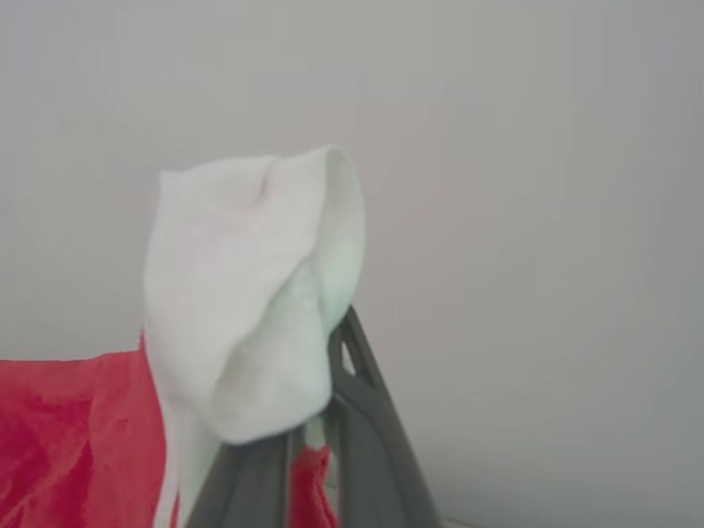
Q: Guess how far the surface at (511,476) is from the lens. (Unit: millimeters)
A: Roughly 649 millimeters from the viewpoint.
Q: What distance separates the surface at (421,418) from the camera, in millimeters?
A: 632 millimeters or so.
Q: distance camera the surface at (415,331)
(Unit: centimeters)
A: Looks like 56 centimeters.
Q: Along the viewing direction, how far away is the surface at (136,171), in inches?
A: I'd say 21 inches.
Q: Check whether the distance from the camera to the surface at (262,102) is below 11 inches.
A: no
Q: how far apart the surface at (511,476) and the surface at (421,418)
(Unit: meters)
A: They're about 0.14 meters apart.
